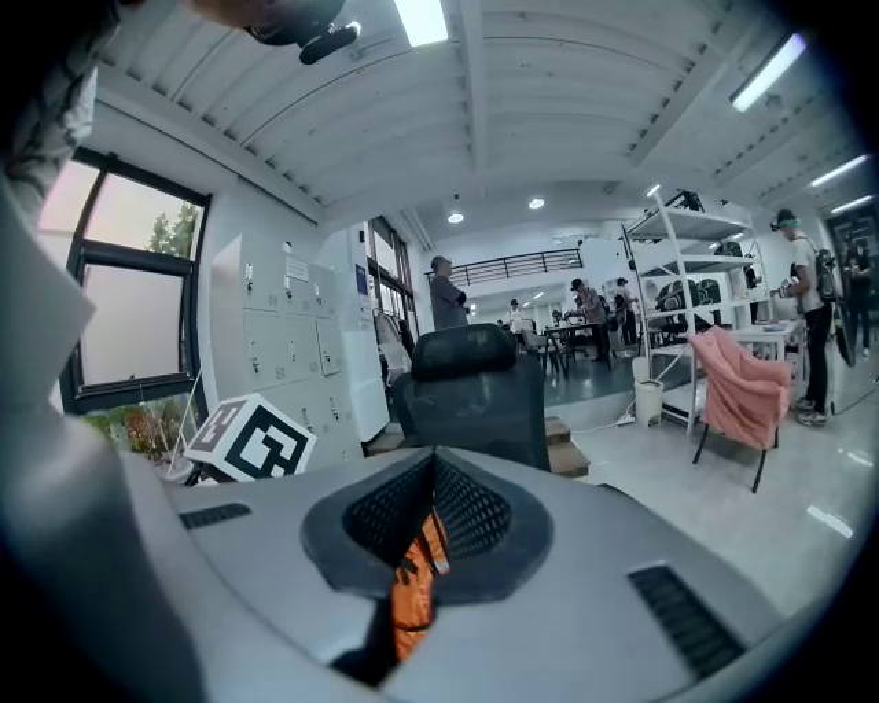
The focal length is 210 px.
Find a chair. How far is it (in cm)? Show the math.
Pixel: (473, 385)
Edge pixels: (405, 374), (543, 402)
Size in pixels = sqrt((543 - 405)^2 + (402 - 374)^2) = 141 px
True size: about 47.9 cm
Depth = focal length * true size / size in pixels = 210 * 47.9 / 141 = 71.3 cm
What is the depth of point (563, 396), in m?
2.011
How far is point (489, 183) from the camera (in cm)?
179.4
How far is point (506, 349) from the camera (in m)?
0.652
